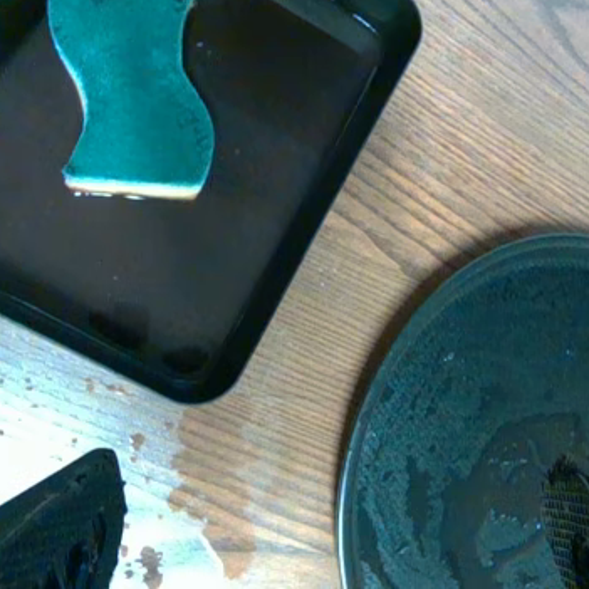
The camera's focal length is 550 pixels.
[request] How far must the jaws travel forward to reach the level of the green sponge seen at 146,145, in cm? No need to be exact. Leave out the unit.
[reply] 21
[request] How far must the jaws travel forward to reach the level of the round tray seen at 556,359, in cm? No need to be exact. Leave out the unit.
[reply] 26
[request] How far must the jaws travel forward to reach the level of the small rectangular black tray seen at 146,281, in cm? No need to be exact. Leave out the unit.
[reply] 20
[request] which direction should the robot hand go, and how much, to face the green sponge seen at 146,145 straight on
In cm, please. No need to be exact. Leave out the unit. Count right and down as positive.
[reply] [-9, -2]
[request] Which direction and how far sideways to align the fingertips with the small rectangular black tray seen at 146,281, in cm? No need to be exact. Leave out the unit. Positive means right.
[reply] -10
